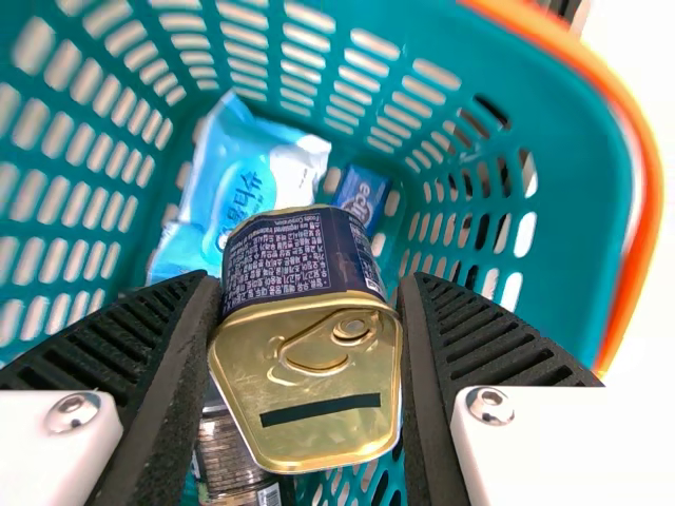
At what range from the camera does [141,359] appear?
8.7 cm

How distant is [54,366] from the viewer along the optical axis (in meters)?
0.079

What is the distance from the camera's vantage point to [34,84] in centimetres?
17.1

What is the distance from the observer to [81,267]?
254mm

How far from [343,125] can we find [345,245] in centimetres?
19.4

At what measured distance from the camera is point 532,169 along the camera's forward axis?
0.669ft

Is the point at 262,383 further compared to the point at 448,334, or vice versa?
the point at 262,383

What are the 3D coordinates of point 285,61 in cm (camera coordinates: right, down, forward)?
(-3.1, -10.9, 24.2)

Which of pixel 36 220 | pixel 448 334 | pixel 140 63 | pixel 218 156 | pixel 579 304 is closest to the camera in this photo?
pixel 448 334

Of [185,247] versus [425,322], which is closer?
[425,322]

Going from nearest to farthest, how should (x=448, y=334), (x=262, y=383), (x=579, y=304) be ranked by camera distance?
(x=448, y=334) < (x=262, y=383) < (x=579, y=304)

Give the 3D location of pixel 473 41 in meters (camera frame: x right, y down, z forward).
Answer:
(0.057, -0.087, 0.173)

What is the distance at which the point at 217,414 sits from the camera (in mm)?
261

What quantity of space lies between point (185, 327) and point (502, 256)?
0.537ft

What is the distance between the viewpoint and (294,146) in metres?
0.299

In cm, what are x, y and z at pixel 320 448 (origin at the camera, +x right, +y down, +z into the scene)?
(-0.6, 6.7, 13.6)

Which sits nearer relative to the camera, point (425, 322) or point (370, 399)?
point (425, 322)

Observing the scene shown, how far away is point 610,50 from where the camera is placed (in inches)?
8.47

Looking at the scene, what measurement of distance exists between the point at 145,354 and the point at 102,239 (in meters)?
0.211

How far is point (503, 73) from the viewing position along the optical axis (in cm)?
18.1

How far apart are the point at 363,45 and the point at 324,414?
172 mm

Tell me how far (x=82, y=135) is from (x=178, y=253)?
0.093 meters

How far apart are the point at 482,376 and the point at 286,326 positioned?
5.3cm
